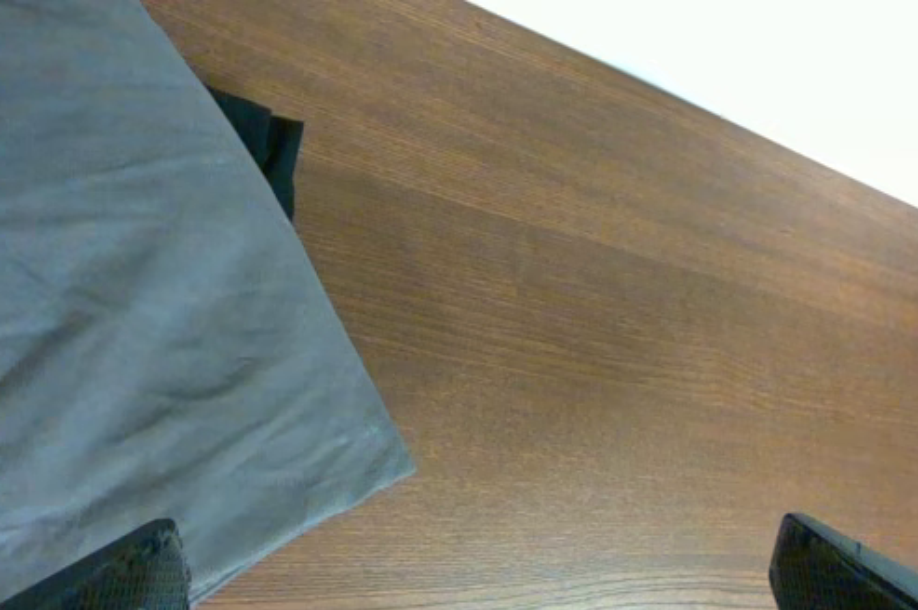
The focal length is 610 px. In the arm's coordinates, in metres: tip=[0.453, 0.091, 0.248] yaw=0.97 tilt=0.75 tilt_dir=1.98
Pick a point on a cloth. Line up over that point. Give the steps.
Cloth: pixel (129, 382)
Where the gripper would land: (294, 478)
Offset right in the picture: about -0.061 m
Offset up in the picture: about 0.037 m
Picture right, in the arm's axes = (cos(yaw), sin(yaw)) = (cos(0.97), sin(0.97)) = (0.565, 0.825)
Picture up, in the arm's axes = (-sin(yaw), cos(yaw)) = (-0.825, 0.565)
Move = offset right * picture right + offset up * picture up = -0.061 * (0.565, 0.825) + 0.037 * (-0.825, 0.565) = (-0.065, -0.029) m
Target = tip + move = (0.453, 0.091) + (-0.065, -0.029) = (0.388, 0.062) m
Length of the move = sqrt((-0.065)^2 + (-0.029)^2) = 0.071 m
Lined up before moving (within 0.02 m)? 0.071 >= 0.02, so no
